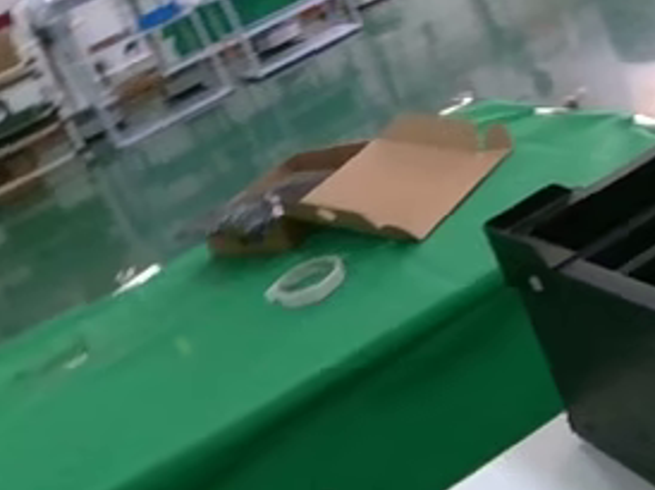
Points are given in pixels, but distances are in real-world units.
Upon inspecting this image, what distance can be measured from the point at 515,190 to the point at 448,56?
404.7 centimetres

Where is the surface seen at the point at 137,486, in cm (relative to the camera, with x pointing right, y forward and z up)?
(-17.4, 87.4, -22.0)

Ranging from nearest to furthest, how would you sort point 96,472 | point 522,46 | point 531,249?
point 531,249, point 96,472, point 522,46

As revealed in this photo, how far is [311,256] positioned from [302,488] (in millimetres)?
353

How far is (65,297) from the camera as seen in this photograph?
13.599 feet

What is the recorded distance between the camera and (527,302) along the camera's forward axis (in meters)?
0.584

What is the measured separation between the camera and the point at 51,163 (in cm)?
674.7

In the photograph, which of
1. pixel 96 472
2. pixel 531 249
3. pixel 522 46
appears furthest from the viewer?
pixel 522 46

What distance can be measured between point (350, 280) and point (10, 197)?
19.974ft

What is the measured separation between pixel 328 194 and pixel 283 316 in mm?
206

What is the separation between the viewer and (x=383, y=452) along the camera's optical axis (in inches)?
36.93

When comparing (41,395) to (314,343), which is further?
(41,395)

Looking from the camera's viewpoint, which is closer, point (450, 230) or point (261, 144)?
point (450, 230)

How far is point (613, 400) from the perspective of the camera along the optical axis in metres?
0.555

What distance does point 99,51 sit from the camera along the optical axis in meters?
6.799

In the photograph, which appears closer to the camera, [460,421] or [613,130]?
[460,421]

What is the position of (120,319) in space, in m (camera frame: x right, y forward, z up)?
(-0.280, 1.278, -0.099)

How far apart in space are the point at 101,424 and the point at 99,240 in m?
3.851

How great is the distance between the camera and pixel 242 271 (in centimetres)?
124.7

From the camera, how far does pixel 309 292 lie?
106.8 cm

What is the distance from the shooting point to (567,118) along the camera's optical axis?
126.2 centimetres

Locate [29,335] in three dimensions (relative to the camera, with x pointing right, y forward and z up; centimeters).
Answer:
(-43.3, 137.1, -13.1)

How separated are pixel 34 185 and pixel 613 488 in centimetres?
656.2
